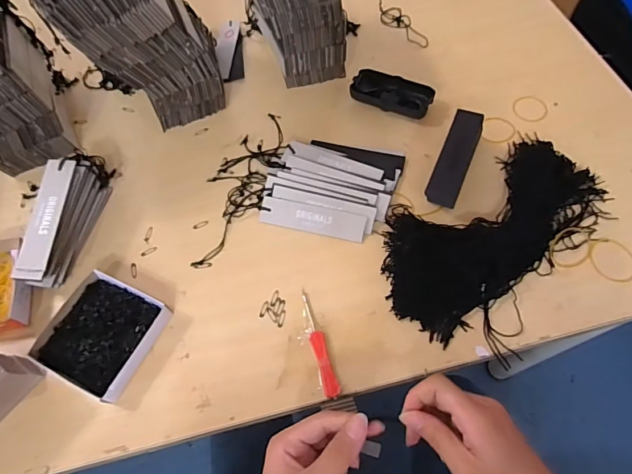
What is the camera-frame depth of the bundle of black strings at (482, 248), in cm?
47.1
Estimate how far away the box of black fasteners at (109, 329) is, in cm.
42.8
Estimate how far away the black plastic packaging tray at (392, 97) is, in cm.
57.2
